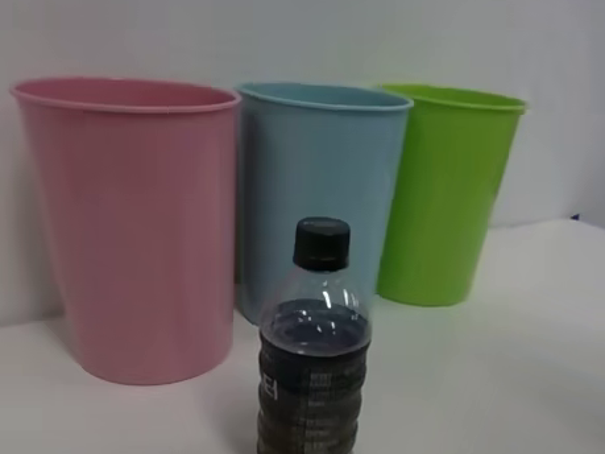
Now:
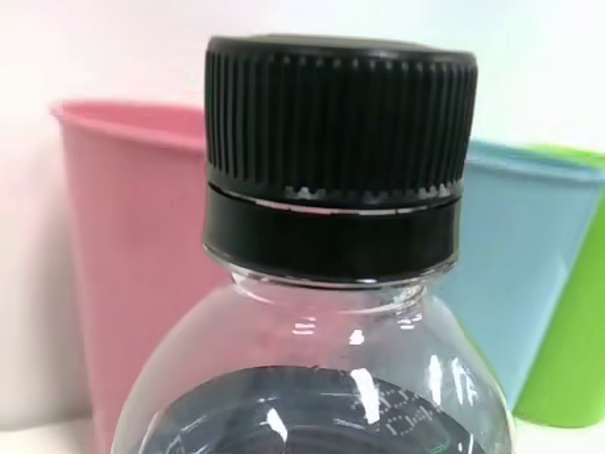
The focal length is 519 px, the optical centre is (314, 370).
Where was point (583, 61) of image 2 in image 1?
[424, 10]
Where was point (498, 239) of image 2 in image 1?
[323, 152]
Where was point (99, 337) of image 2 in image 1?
[57, 233]
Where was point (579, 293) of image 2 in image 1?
[419, 194]
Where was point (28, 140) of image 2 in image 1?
out of view
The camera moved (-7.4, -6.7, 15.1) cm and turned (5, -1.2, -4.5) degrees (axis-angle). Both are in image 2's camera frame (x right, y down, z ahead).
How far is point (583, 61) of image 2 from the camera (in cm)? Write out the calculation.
In image 1: (424, 10)
Lens distortion: small
Without the rotation = (424, 10) rotated by (-5, 1.2, 4.5) degrees = (454, 81)
Parallax in x = 454 - 583 = -129 px
Pixels from centre = 454 - 314 = 140 px
Depth = (focal length * move right - pixels from centre * move ahead) / parallax = (519 * (-7.4) - 140 * 15.1) / (-129) = (-3840.6 - 2114) / (-129) = -5954.6 / (-129) = 46.2 cm
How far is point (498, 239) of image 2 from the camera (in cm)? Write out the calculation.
In image 1: (323, 152)
Lens distortion: small
Without the rotation = (323, 152) rotated by (-5, 1.2, 4.5) degrees = (348, 205)
Parallax in x = 348 - 498 = -150 px
Pixels from centre = 348 - 314 = 34 px
Depth = (focal length * move right - pixels from centre * move ahead) / parallax = (519 * (-7.4) - 34 * 15.1) / (-150) = (-3840.6 - 513.4) / (-150) = -4354 / (-150) = 29.0 cm
